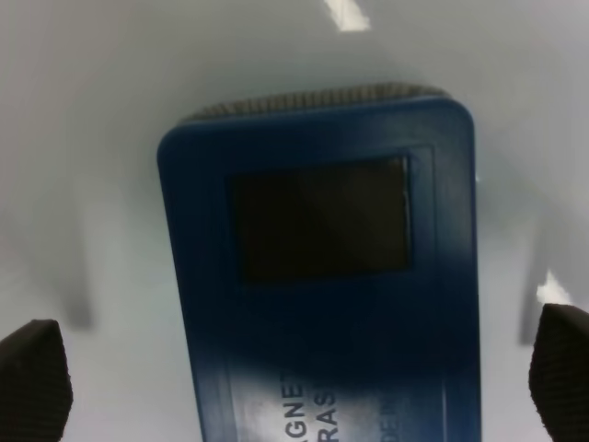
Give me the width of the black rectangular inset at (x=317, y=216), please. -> about 2.0cm
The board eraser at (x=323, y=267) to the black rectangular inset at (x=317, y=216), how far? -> about 0.9cm
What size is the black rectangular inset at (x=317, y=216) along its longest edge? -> about 3.0cm
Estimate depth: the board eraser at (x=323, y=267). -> about 9.7cm
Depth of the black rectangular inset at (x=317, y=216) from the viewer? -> about 9.5cm
